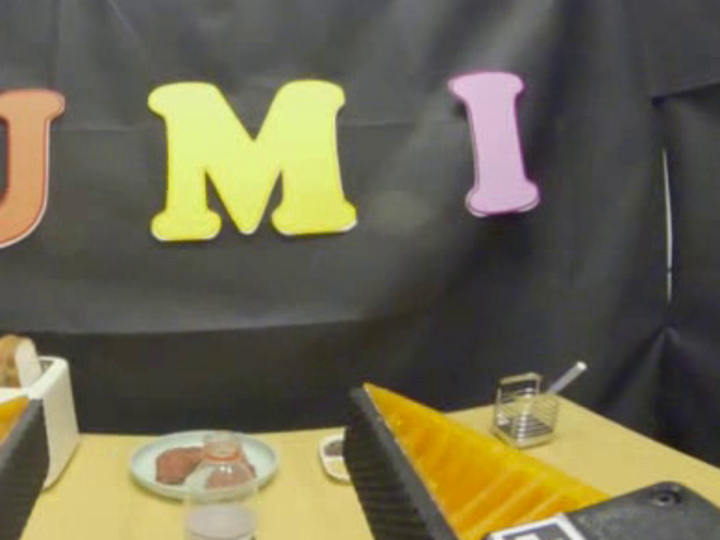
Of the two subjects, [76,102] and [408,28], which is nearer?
[76,102]

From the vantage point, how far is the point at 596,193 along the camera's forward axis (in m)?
1.231

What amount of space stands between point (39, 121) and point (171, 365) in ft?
1.721

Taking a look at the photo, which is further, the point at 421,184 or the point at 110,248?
the point at 421,184

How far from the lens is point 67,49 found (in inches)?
35.53

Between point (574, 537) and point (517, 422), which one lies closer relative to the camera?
point (574, 537)

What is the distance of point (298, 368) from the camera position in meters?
1.012

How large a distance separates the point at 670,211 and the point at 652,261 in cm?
13.8

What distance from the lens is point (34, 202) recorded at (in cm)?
88.3

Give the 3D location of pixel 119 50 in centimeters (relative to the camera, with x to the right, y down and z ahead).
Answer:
(-41.2, -43.9, 93.4)

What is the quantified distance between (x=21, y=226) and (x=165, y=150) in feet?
0.939

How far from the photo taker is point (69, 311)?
2.940ft

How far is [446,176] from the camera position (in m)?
1.102

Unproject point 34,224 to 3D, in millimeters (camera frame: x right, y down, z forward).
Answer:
(-526, -73, 884)

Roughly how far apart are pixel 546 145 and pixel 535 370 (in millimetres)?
512

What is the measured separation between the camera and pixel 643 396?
1279 millimetres

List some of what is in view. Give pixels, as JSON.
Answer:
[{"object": "plate", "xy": [250, 450]}, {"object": "glass container", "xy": [522, 409]}, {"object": "small bowl", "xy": [330, 459]}, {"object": "white box", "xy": [52, 396]}]

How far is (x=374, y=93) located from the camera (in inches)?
42.57
